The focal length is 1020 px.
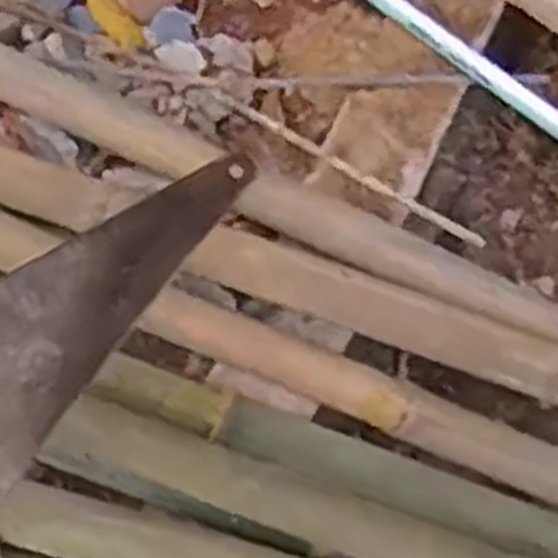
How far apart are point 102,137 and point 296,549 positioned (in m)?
0.51

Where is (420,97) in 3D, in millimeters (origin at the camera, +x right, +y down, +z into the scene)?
(162, -208, 1175)

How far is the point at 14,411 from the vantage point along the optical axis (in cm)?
65.1

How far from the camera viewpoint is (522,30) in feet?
4.42

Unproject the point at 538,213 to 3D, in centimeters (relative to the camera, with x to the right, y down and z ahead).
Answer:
(35.9, -9.1, 143.8)

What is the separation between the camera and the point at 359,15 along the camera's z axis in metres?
1.21

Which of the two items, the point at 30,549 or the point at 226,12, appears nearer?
the point at 30,549

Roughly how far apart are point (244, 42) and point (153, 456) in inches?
20.81

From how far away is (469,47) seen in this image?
119.5cm

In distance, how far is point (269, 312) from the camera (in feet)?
3.61

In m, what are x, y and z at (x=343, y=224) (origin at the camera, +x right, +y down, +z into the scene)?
(0.071, -0.061, 1.138)

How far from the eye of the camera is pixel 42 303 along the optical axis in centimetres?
70.9

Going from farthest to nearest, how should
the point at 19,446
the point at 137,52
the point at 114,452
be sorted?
the point at 137,52
the point at 114,452
the point at 19,446

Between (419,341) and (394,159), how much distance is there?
24.0 cm

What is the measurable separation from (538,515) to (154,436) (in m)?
0.39

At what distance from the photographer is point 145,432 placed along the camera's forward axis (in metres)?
0.91

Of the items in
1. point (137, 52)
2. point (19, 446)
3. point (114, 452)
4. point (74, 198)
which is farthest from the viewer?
point (137, 52)

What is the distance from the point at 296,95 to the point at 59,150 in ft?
0.93

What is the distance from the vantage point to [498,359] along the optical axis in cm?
100.6

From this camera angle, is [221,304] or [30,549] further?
[221,304]

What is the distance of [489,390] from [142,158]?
549 mm

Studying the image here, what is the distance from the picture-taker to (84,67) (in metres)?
1.16
